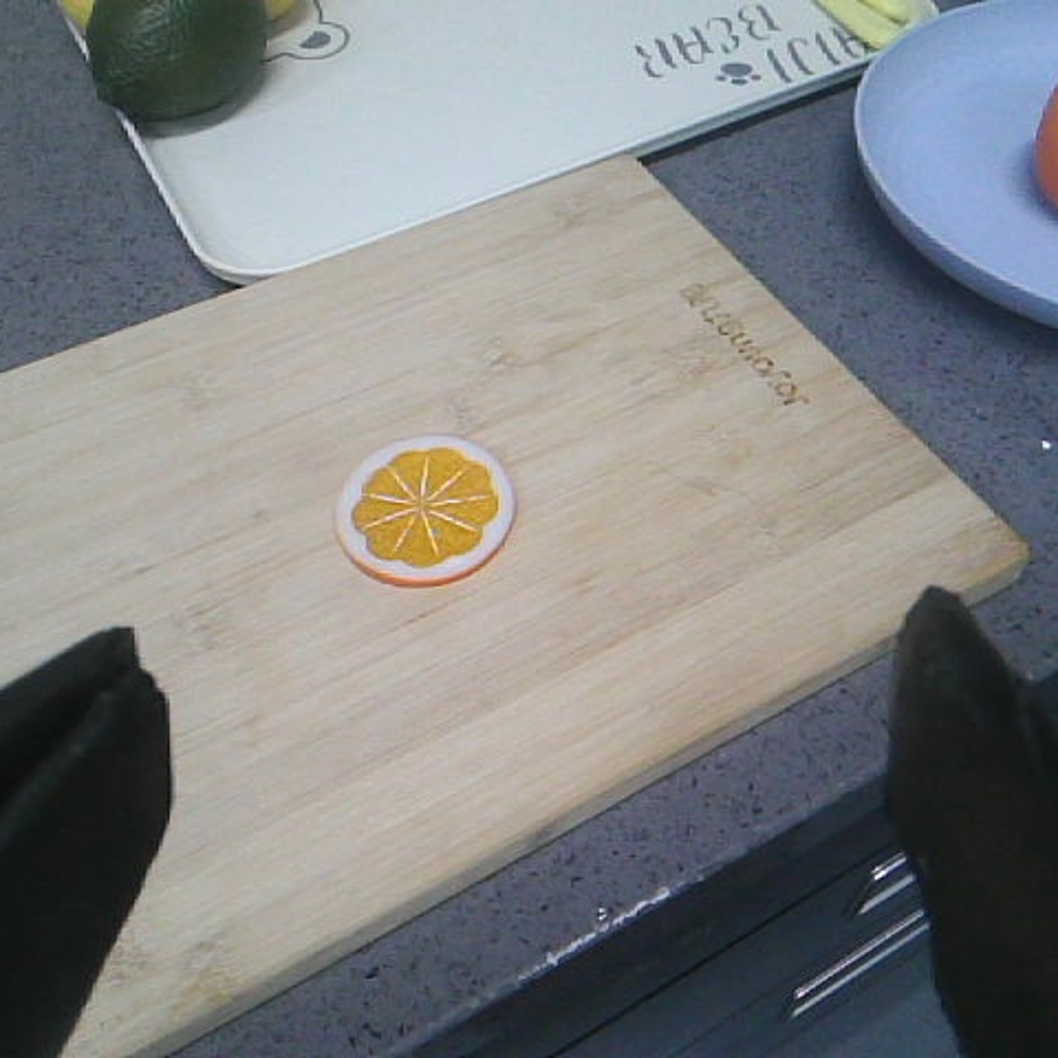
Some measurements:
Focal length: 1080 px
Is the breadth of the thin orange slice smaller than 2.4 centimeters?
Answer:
no
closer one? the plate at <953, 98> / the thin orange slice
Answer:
the thin orange slice
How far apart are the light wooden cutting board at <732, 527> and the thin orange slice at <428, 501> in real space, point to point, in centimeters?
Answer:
9.8 centimeters
